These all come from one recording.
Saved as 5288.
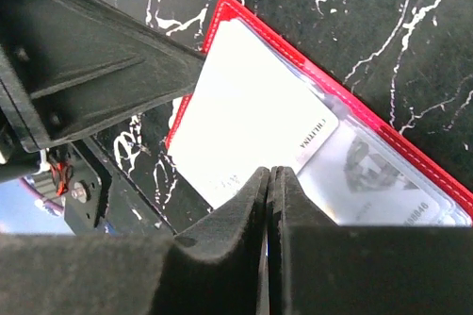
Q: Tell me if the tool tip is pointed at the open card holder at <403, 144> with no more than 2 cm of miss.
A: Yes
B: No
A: B
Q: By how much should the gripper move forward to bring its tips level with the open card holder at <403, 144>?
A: 0.6 cm
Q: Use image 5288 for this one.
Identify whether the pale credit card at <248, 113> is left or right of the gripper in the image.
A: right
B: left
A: B
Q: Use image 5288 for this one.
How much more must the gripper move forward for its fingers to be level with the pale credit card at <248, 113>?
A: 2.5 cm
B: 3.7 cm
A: B
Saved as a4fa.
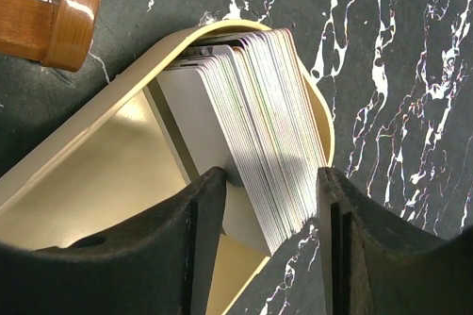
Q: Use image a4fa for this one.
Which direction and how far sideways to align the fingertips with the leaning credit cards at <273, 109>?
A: right 0.1 cm
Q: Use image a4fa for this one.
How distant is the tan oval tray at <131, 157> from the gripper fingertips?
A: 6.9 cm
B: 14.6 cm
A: A
